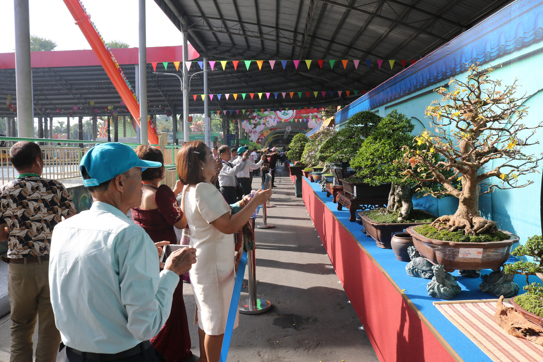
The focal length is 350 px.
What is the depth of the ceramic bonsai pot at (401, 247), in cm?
236.1
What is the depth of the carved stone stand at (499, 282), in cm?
173.6
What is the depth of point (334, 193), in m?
5.20
